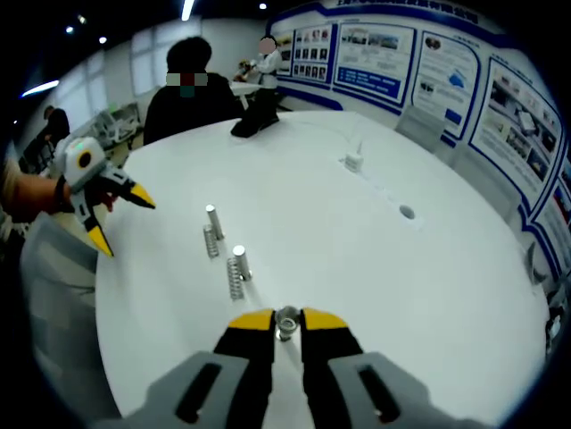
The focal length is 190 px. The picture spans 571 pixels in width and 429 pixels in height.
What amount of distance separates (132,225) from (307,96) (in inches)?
135.42

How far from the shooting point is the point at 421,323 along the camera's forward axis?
17.9 centimetres

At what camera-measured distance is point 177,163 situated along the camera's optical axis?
417mm

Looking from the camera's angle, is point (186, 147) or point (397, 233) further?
point (186, 147)

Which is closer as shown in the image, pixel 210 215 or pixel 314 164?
pixel 210 215

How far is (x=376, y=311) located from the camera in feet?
0.649

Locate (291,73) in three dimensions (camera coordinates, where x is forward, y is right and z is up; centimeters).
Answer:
(285.2, 5.2, 287.4)

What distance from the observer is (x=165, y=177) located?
0.371 m

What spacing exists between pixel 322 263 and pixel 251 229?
116 mm

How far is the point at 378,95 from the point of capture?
169.2cm

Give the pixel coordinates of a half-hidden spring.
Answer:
[287,323]

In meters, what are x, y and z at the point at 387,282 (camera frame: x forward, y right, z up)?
(0.226, 0.138, -0.087)

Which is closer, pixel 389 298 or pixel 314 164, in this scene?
pixel 389 298

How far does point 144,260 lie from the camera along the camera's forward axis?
0.724 feet

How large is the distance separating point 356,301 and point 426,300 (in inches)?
4.74

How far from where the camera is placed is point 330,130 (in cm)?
62.6

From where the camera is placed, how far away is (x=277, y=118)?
64.6 centimetres

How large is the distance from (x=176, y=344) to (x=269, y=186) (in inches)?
12.04
